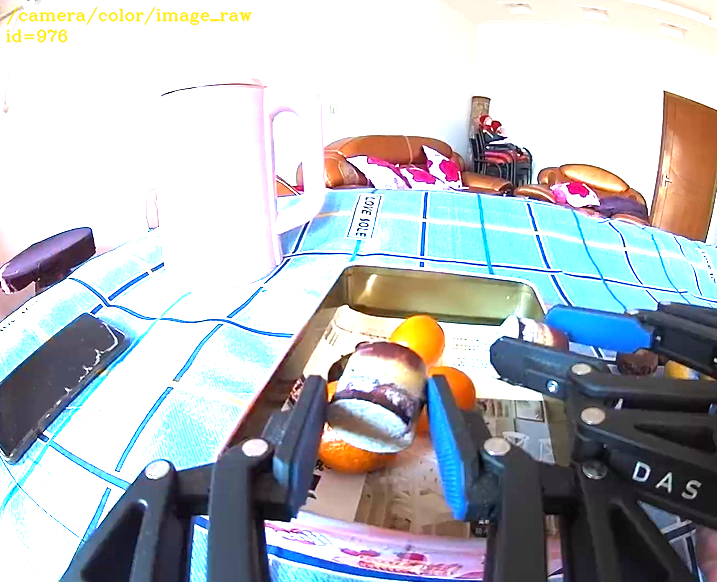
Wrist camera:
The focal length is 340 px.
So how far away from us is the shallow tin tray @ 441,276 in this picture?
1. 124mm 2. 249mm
2.
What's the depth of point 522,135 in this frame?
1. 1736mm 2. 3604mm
2.
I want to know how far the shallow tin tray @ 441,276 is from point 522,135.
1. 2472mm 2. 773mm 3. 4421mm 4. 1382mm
3.
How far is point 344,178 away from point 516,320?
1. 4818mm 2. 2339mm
2.
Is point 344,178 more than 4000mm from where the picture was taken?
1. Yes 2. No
2.
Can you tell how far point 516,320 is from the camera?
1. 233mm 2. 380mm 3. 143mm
3.
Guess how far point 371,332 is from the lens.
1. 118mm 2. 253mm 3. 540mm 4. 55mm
2.
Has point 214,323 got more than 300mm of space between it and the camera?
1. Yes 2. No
2.
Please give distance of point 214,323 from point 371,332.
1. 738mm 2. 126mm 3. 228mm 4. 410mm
2.
